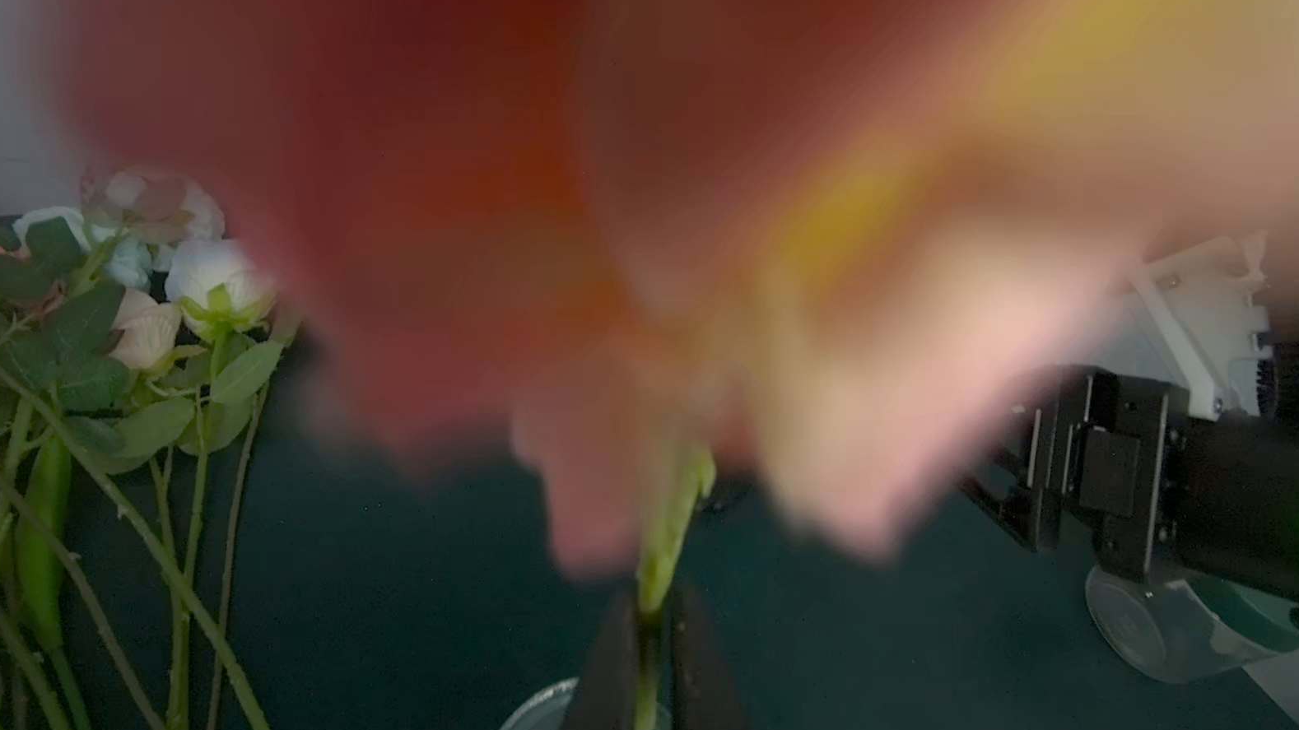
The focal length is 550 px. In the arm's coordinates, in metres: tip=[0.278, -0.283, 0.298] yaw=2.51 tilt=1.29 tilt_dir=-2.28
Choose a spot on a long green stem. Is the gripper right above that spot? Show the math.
Long green stem: pixel (214, 699)
Going straight down, the gripper lands at: (654, 625)
Error right in the image: about -0.164 m
Error up in the image: about 0.045 m (measured in the arm's xy plane; from this camera angle, the point appears below the landing spot)
Image right, in the arm's axes = (cos(yaw), sin(yaw)) = (cos(2.51), sin(2.51)) = (-0.807, 0.590)
Image up, in the arm's axes = (-sin(yaw), cos(yaw)) = (-0.590, -0.807)
Move = error right * image right + error up * image up = -0.164 * (-0.807, 0.590) + 0.045 * (-0.590, -0.807) = (0.106, -0.133) m
Goal = tip + move = (0.278, -0.283) + (0.106, -0.133) = (0.384, -0.416) m
Distance to move = sqrt(0.106^2 + (-0.133)^2) = 0.170 m
Lined up (within 0.02 m)? 0.170 >= 0.02, so no
